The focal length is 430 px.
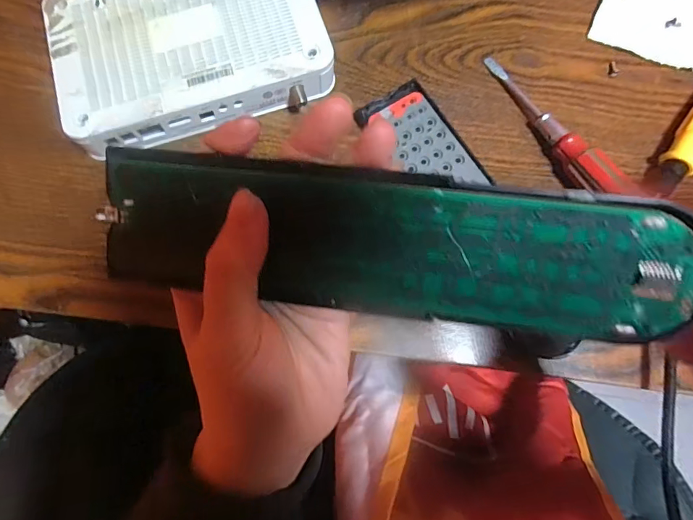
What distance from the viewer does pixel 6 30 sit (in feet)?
0.963

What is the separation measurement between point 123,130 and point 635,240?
0.269 metres

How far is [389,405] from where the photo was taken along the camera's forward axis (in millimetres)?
293

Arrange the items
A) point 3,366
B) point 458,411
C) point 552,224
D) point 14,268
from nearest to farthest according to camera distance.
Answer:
point 552,224
point 14,268
point 458,411
point 3,366

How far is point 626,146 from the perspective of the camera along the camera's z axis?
0.996 feet

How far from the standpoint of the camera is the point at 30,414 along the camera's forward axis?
17.04 inches

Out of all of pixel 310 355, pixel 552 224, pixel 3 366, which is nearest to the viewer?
pixel 552 224

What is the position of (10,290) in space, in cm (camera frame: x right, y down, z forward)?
(-21.3, 1.9, 26.2)

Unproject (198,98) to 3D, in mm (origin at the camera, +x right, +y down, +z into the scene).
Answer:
(-94, -103, 262)

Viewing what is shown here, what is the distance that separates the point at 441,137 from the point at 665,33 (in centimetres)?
18.6

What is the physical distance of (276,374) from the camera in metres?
0.152

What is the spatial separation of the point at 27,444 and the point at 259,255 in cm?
44.4

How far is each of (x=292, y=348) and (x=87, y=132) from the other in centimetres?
19.7

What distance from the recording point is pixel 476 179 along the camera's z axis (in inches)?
11.28

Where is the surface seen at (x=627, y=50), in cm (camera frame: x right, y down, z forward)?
(19.9, -15.0, 31.5)

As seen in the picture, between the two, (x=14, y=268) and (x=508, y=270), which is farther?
(x=14, y=268)

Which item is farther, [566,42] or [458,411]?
[458,411]

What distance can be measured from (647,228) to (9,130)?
35.6 cm

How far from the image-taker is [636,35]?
1.040 ft

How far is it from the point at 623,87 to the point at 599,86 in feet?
0.049

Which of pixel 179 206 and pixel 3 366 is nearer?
pixel 179 206

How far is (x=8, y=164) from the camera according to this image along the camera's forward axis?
271 mm

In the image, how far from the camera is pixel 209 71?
0.870 ft
